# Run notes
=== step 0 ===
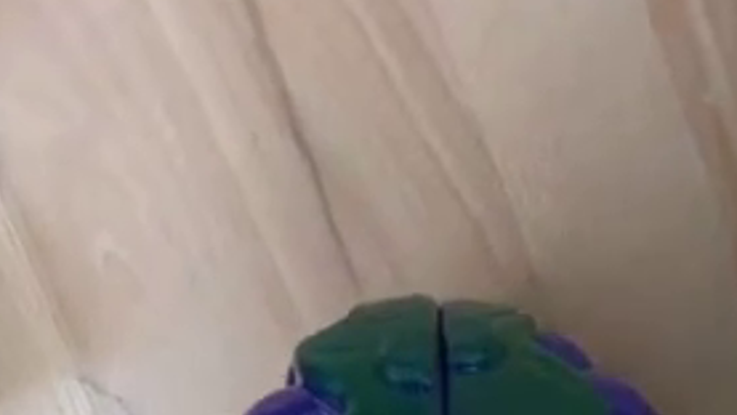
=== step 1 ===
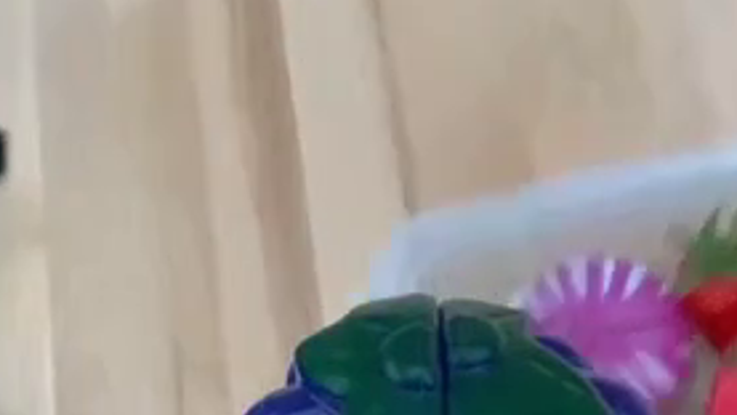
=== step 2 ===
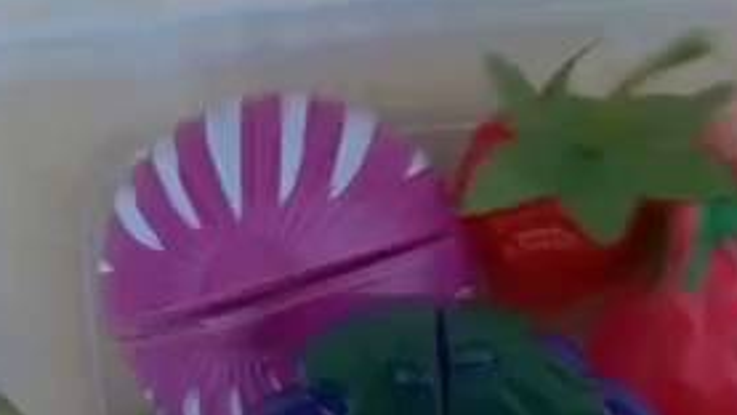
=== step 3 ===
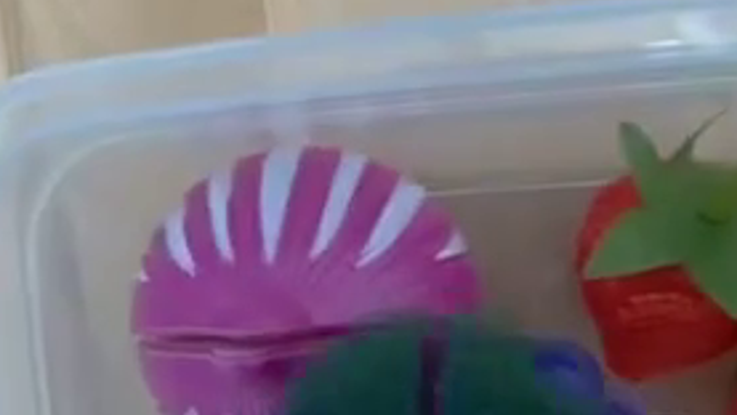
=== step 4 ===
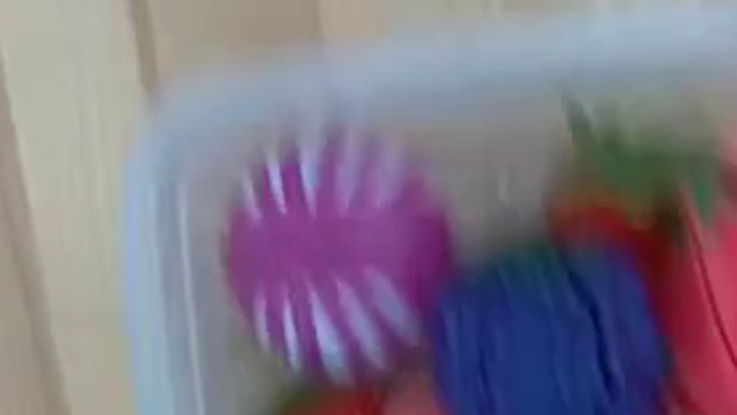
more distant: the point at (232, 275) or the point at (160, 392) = point at (160, 392)
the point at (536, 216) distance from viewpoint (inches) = 8.7
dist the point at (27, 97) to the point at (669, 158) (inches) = 6.8
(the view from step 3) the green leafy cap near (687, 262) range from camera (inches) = 4.7
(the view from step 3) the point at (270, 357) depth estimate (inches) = 4.5
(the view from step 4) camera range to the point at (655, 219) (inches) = 7.1
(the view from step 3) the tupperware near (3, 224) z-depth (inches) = 6.7
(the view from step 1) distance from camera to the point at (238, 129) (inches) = 15.0
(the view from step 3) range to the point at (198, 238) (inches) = 4.8
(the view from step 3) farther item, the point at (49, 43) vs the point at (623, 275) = point at (49, 43)
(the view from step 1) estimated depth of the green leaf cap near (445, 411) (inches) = 3.2
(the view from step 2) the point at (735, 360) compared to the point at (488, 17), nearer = point at (735, 360)
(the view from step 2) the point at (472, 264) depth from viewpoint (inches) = 4.8
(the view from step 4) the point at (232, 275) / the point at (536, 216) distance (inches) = 3.1
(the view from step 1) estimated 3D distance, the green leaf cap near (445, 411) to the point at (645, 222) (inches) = 8.1
